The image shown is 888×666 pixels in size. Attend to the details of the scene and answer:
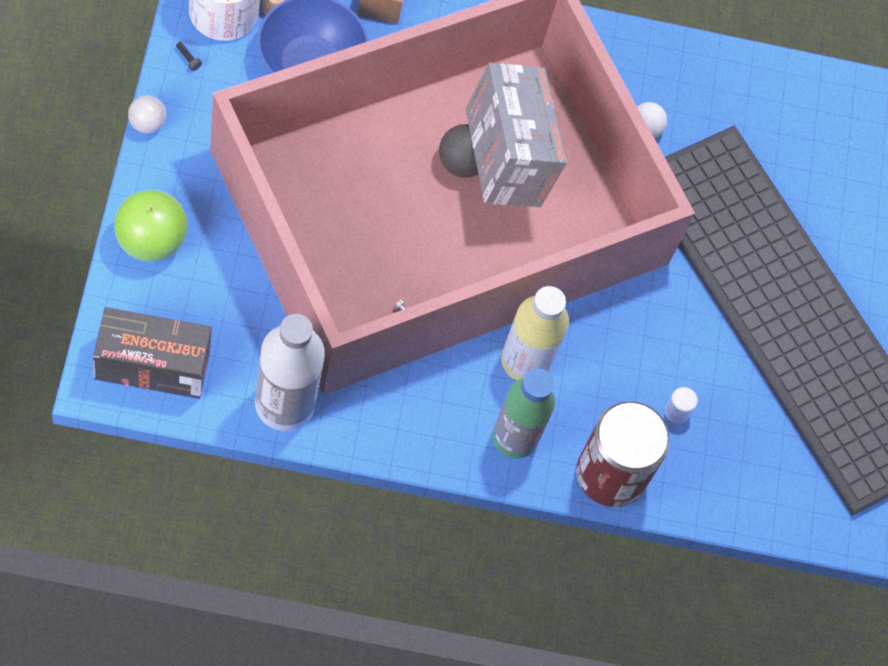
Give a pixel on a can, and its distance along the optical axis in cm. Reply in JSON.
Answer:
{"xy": [623, 453], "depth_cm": 207.2}

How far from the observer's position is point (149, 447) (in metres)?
3.030

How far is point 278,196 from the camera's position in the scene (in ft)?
7.404

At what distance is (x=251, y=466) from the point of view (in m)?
3.037

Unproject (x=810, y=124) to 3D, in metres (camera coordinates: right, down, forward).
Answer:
(0.404, -0.230, 2.377)

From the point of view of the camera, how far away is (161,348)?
2.107 m

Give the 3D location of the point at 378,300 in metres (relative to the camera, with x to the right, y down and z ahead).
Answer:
(-0.068, -0.034, 2.223)

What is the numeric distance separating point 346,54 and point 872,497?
700 mm

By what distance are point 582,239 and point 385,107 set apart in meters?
0.256

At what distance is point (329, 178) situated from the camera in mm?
2273

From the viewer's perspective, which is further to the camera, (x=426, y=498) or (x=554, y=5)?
(x=426, y=498)

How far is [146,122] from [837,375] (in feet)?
2.505

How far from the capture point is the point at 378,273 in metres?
2.235

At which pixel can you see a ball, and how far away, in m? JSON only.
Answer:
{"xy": [146, 114], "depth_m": 2.237}

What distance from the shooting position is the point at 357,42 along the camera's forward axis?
2318 millimetres

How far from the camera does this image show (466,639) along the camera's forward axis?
1613 millimetres

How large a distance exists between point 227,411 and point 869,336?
2.218 feet

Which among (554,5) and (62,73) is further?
(62,73)
